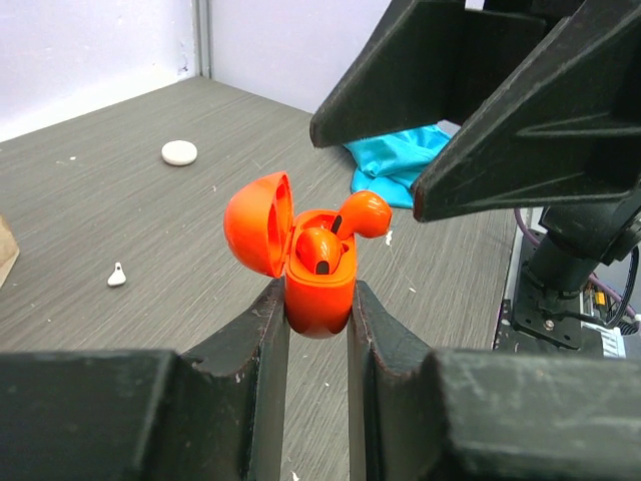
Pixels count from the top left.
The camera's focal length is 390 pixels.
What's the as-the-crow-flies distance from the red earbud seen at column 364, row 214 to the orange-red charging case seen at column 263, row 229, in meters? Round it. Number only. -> 0.03
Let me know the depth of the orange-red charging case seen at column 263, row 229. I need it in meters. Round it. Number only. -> 0.10
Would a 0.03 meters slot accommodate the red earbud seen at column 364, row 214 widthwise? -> yes
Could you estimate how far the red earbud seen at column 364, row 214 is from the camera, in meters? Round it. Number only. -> 0.11
